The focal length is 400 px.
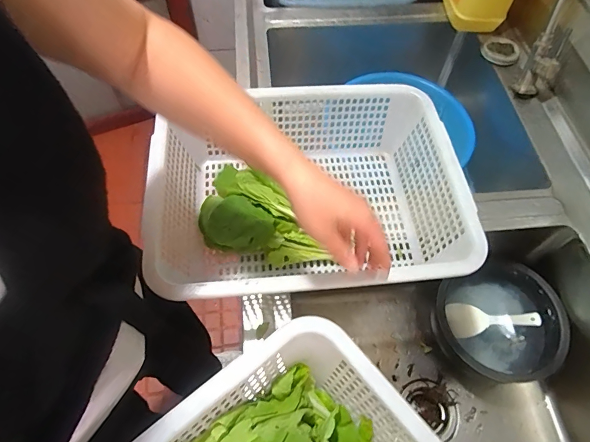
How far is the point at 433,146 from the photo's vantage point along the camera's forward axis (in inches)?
24.56

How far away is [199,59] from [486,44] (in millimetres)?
808

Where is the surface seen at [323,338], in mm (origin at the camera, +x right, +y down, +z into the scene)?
(32, 130, 435)

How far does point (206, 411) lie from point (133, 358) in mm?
104

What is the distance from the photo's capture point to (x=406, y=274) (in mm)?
497

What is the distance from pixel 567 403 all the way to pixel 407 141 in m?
0.606

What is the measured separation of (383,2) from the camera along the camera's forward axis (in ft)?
3.277

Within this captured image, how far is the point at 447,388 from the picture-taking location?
77.9 cm

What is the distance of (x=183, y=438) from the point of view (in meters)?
0.401

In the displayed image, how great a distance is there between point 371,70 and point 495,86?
0.299 meters

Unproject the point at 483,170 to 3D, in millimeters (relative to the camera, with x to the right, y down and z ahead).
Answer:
(478, -129, 995)

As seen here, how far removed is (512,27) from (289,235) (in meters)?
0.845

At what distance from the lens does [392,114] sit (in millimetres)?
688

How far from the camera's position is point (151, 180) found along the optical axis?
547mm

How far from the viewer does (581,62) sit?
76.2 cm

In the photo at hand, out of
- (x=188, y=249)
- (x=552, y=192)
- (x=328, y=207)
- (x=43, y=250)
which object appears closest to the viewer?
(x=43, y=250)

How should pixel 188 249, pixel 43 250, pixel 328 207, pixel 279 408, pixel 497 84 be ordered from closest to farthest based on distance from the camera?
pixel 43 250 → pixel 328 207 → pixel 279 408 → pixel 188 249 → pixel 497 84

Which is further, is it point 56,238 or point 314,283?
point 314,283

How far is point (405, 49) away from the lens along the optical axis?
1.000 m

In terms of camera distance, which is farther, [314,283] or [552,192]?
[552,192]

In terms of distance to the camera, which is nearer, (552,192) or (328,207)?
(328,207)

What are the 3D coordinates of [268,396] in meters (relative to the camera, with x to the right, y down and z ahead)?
(-0.031, 0.207, 0.466)

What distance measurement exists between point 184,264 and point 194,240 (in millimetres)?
67
